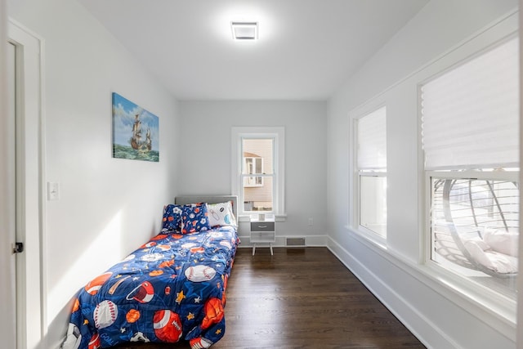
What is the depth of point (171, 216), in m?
3.410
